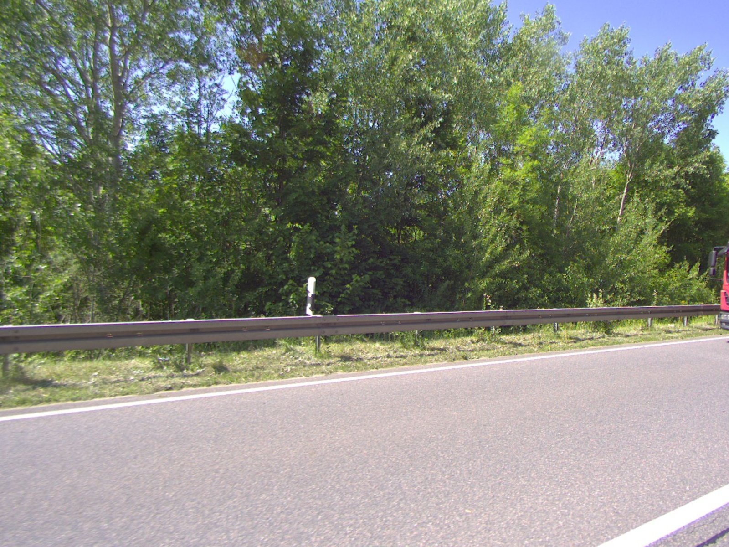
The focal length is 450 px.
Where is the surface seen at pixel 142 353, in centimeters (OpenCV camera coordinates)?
(-369, 127, 764)

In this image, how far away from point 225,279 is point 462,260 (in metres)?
6.20

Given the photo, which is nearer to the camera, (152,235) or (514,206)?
(152,235)

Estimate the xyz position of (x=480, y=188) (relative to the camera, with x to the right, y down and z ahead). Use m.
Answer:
(3.23, -2.28, 12.41)

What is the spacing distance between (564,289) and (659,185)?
480 inches

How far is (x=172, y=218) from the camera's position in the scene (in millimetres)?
9996

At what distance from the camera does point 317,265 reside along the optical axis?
33.7 feet

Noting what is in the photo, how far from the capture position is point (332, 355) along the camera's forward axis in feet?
24.0

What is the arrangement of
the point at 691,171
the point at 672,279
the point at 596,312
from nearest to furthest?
the point at 596,312 < the point at 672,279 < the point at 691,171

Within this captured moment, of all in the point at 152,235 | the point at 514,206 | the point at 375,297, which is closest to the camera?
the point at 152,235

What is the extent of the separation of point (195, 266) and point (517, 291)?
8945 millimetres

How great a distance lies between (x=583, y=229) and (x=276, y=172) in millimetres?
10773

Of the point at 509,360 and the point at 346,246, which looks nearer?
the point at 509,360

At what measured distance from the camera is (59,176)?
890 cm

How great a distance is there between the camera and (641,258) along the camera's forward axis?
1633cm

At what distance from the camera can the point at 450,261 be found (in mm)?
12100

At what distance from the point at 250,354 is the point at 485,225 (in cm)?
830

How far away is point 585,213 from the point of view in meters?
17.5

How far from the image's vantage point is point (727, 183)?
74.9 ft

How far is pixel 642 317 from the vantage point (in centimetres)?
1231

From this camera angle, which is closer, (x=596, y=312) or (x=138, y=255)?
(x=138, y=255)

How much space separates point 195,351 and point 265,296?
2946 millimetres

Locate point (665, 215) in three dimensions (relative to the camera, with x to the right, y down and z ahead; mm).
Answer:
(13800, -2560, 19990)
